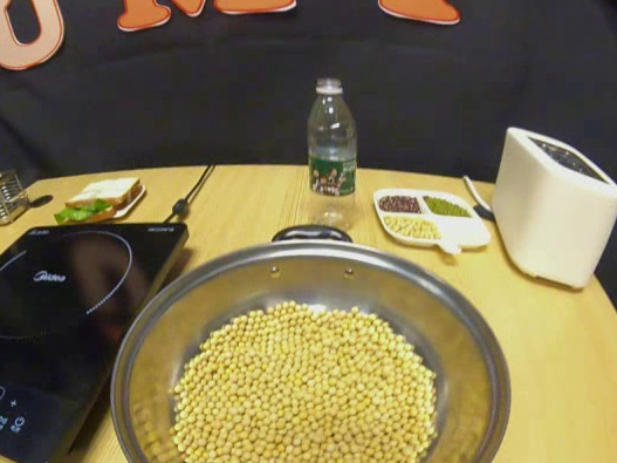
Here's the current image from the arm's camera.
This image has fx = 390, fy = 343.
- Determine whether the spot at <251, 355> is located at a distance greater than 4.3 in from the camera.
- yes
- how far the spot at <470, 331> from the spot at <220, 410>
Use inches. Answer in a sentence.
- In the real scene, the spot at <470, 331> and the spot at <220, 410> are separated by 7.3 in, point to point.
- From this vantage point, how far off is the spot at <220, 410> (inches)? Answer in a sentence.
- Looking through the camera, the spot at <220, 410> is about 8.7 in away.
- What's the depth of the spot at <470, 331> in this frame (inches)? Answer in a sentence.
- The distance from the camera to the spot at <470, 331> is 9.5 in.
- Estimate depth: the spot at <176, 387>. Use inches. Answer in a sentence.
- Relative to the camera, the spot at <176, 387> sits at a depth of 9.1 in.
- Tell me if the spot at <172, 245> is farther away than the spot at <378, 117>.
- no
